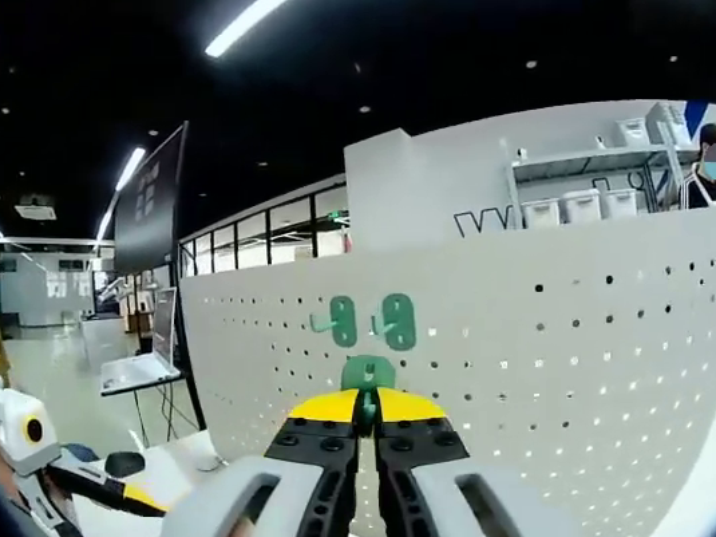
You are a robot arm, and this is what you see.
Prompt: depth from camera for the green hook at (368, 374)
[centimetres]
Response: The camera is 12.3 cm from the green hook at (368, 374).

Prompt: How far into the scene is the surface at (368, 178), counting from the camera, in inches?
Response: It's about 112.8 in away.

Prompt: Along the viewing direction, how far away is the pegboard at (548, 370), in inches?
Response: 6.0 in.

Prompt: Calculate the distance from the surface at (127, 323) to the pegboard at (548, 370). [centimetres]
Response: 527.4 cm

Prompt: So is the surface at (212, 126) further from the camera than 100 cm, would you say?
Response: Yes.

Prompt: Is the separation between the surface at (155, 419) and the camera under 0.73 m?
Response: No.

